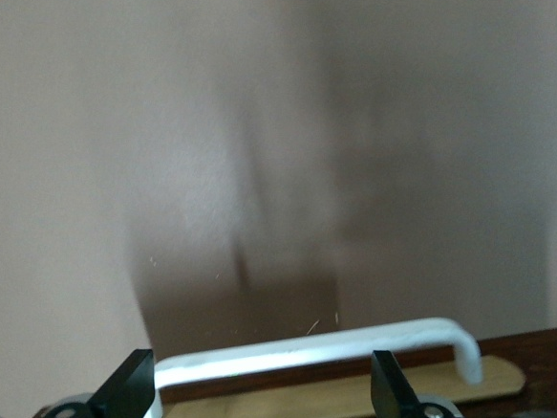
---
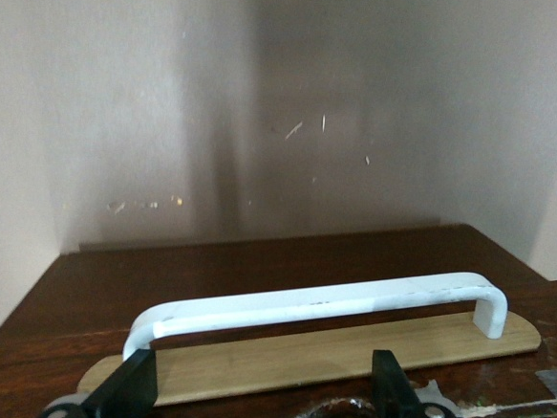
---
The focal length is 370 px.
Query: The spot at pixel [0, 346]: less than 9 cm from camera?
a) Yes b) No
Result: b)
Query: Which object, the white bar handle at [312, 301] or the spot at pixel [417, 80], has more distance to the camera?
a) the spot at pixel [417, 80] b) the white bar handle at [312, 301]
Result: a)
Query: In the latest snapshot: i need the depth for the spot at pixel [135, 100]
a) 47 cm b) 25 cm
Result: b)
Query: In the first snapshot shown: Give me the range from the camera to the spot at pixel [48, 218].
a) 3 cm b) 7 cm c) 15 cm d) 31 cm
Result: d)
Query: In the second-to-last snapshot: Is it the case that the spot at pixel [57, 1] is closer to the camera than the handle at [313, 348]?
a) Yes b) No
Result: b)
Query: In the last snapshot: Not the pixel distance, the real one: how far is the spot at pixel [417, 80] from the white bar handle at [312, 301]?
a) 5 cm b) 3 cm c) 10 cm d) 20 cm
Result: d)
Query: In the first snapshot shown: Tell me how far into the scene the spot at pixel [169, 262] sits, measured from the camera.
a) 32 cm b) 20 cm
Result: a)
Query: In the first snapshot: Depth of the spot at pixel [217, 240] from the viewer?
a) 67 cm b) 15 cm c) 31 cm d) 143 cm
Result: c)
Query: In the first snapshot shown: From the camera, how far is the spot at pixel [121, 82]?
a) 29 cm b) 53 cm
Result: a)
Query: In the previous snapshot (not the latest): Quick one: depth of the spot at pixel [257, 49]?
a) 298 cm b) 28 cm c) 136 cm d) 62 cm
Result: b)
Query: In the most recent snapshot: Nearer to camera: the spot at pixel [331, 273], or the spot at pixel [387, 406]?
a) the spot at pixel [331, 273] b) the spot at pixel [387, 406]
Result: b)
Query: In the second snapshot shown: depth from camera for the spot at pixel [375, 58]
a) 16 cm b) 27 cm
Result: b)
